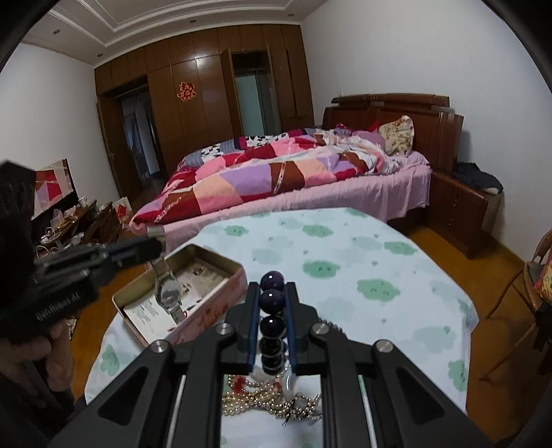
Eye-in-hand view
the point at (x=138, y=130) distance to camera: 147 inches
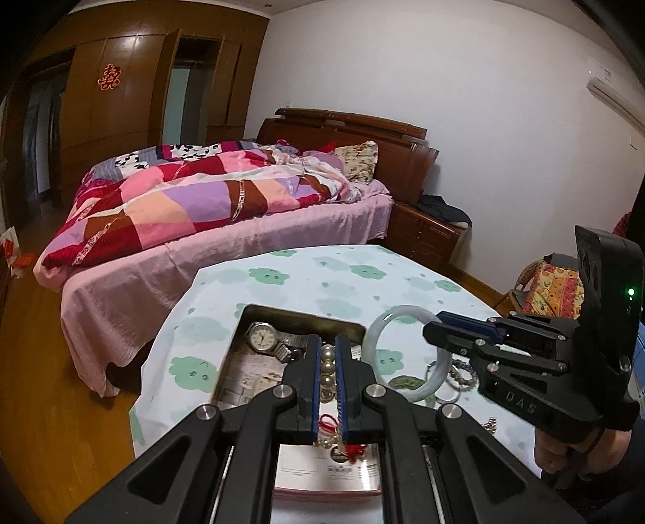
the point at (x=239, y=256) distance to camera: 35 inches
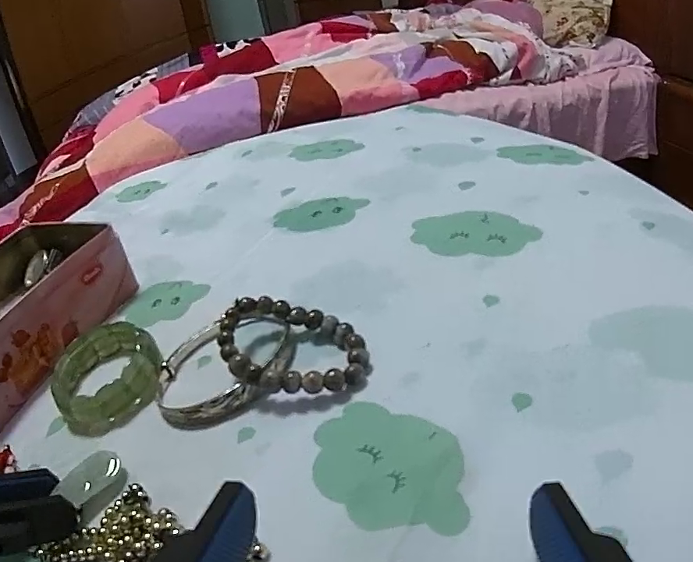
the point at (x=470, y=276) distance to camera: 9 inches
